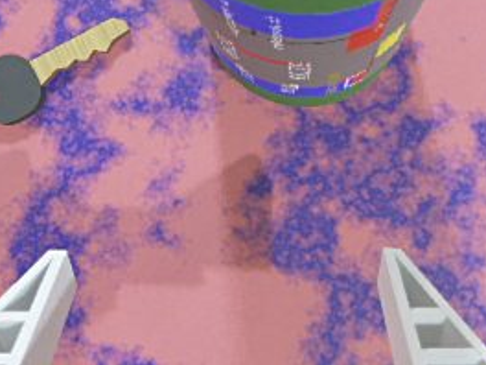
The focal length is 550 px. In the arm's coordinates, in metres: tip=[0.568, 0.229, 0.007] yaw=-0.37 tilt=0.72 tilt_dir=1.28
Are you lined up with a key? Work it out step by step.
Key: pixel (34, 76)
Where the gripper would land, going straight down: (249, 252)
Error right in the image: about -0.069 m
Error up in the image: about 0.057 m
Image right, in the arm's axes = (cos(yaw), sin(yaw)) = (cos(-0.37), sin(-0.37)) = (0.932, -0.362)
Image up, in the arm's axes = (-sin(yaw), cos(yaw)) = (0.362, 0.932)
Move = error right * image right + error up * image up = -0.069 * (0.932, -0.362) + 0.057 * (0.362, 0.932) = (-0.044, 0.078) m
New position = tip + move = (0.568, 0.229) + (-0.044, 0.078) = (0.524, 0.307) m
Distance to move = sqrt((-0.044)^2 + 0.078^2) = 0.090 m
Lined up (within 0.02 m)? 0.090 >= 0.02, so no
